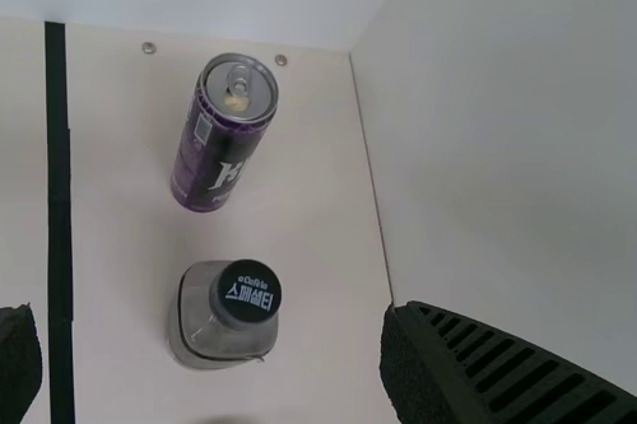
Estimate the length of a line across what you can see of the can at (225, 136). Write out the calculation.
Real span ≈ 5.2 cm
Edge pixels: (187, 117), (253, 150)
Span in the image = sqrt((253 - 187)^2 + (150 - 117)^2) = 74 px
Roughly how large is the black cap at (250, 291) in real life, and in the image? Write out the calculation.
Real span ≈ 3.7 cm
Edge pixels: (217, 291), (280, 291)
Span in the image = 280 - 217 = 63 px
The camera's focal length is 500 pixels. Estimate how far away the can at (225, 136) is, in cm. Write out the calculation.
Distance = focal length * real span / span in the image = 500 * 5.2 / 74 = 35.1 cm
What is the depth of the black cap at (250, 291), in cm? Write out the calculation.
Distance = focal length * real span / span in the image = 500 * 3.7 / 63 = 29.4 cm
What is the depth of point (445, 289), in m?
0.435
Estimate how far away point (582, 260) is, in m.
0.314
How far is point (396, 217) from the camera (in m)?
0.496
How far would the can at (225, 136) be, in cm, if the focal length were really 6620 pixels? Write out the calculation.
Distance = focal length * real span / span in the image = 6620 * 5.2 / 74 = 465.2 cm
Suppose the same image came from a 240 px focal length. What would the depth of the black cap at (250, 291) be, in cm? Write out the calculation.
Distance = focal length * real span / span in the image = 240 * 3.7 / 63 = 14.1 cm
